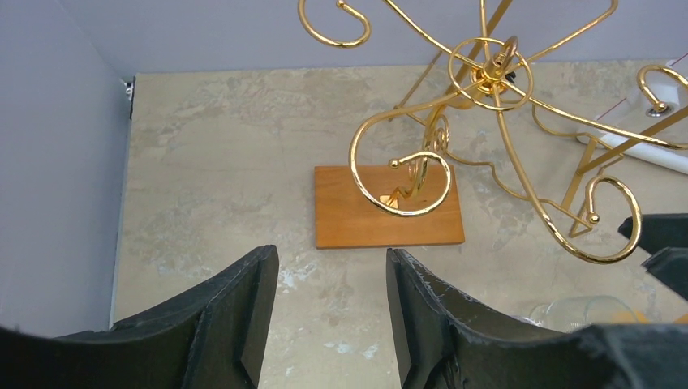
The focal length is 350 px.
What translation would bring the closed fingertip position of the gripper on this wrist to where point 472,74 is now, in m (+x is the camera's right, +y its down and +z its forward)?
(0.089, -0.104, 0.081)

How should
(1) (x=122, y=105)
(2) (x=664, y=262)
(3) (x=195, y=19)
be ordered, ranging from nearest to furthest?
(2) (x=664, y=262), (3) (x=195, y=19), (1) (x=122, y=105)

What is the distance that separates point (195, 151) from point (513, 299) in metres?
0.517

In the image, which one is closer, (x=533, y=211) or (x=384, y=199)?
(x=384, y=199)

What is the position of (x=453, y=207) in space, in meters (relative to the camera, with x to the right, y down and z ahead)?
(0.154, 0.017, 0.515)

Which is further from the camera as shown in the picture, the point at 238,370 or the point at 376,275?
the point at 376,275

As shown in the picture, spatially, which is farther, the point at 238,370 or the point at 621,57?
the point at 621,57

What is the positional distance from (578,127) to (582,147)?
3.8cm

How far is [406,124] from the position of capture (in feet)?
1.895

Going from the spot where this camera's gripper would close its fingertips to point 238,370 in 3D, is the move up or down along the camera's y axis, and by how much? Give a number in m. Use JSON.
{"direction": "down", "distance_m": 0.025}

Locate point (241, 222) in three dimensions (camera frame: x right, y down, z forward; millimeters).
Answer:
(-153, 38, 499)

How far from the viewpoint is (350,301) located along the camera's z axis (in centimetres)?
47.9

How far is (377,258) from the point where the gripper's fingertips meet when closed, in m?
0.363

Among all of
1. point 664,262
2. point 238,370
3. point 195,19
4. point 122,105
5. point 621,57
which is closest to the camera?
point 238,370

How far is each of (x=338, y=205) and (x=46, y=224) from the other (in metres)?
0.340

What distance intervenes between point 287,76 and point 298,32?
0.080 metres

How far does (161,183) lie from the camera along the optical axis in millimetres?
506

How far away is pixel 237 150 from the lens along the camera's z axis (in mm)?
534

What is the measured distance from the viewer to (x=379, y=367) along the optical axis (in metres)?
0.456

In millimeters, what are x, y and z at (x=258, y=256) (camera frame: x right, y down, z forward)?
(-32, 21, 123)

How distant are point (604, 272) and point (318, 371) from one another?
44.9cm

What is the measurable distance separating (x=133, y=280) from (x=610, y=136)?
29.69 inches

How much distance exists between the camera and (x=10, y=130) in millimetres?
346

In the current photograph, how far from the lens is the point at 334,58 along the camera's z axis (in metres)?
0.587

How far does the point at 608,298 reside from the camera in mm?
398

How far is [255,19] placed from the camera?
496mm

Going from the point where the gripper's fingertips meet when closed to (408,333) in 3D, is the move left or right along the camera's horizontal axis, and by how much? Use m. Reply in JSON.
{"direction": "right", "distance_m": 0.025}
